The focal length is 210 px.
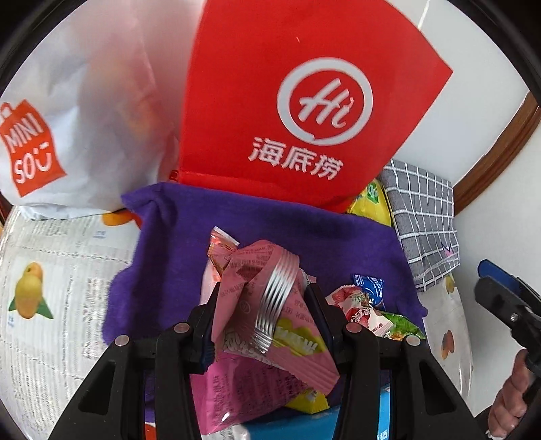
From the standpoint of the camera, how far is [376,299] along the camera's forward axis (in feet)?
0.709

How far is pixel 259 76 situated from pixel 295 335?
0.527 feet

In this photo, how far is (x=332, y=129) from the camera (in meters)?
0.163

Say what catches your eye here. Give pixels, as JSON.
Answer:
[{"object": "white Miniso bag", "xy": [68, 112]}, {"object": "fruit-print tablecloth", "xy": [51, 271]}]

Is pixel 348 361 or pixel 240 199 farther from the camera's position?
pixel 240 199

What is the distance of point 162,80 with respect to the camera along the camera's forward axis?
0.566 feet

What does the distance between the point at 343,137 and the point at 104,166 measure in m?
0.217

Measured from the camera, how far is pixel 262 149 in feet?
0.588

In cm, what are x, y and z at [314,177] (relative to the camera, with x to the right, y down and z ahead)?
(5.1, -6.1, 21.4)

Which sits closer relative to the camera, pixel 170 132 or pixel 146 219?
pixel 146 219

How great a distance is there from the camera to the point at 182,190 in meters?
0.195

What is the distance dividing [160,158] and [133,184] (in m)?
0.042

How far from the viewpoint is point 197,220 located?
207 millimetres

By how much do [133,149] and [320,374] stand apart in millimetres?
210

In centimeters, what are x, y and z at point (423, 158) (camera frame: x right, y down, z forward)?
(33.7, -16.3, 33.1)

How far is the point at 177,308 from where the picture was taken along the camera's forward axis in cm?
16.2

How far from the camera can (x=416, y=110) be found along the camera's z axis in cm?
13.9

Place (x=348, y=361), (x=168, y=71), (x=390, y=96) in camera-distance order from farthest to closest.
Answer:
(x=168, y=71)
(x=390, y=96)
(x=348, y=361)
